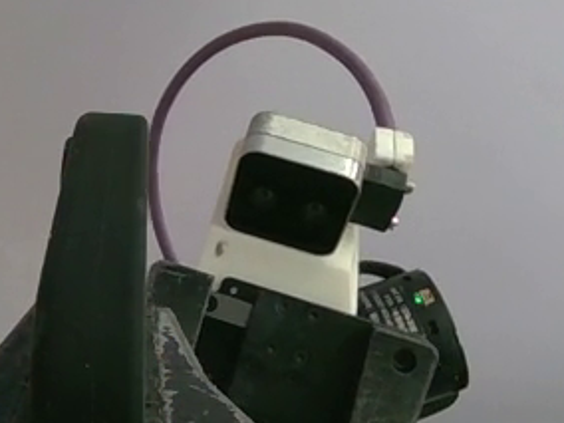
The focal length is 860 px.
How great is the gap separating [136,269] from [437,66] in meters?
0.72

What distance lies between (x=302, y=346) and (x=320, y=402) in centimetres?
1.9

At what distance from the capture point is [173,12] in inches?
31.37

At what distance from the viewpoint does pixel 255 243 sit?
31.2 cm

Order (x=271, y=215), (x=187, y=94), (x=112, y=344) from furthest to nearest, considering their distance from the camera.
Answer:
(x=187, y=94) > (x=271, y=215) > (x=112, y=344)

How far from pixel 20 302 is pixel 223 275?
579 millimetres

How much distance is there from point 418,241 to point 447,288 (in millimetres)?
51

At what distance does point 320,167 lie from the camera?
28.7 cm

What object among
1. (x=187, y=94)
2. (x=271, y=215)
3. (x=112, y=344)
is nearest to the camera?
(x=112, y=344)

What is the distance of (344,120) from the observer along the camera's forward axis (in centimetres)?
79.9

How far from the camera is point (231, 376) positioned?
0.29m

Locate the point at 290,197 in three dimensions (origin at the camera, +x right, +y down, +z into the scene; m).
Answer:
(0.002, -0.005, 0.297)

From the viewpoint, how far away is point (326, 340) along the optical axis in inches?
11.59

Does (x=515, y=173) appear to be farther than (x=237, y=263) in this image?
Yes

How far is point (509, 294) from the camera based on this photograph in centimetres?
80.9

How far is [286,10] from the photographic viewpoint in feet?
2.60

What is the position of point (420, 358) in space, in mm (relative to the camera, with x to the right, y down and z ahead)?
(43, 47, 286)

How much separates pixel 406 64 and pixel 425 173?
0.330 ft

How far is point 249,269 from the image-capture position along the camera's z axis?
0.31 m

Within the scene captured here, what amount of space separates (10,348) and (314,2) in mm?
715

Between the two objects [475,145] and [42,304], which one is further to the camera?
[475,145]

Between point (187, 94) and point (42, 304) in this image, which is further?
point (187, 94)

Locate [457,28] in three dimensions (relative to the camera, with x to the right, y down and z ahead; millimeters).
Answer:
(154, -164, 790)
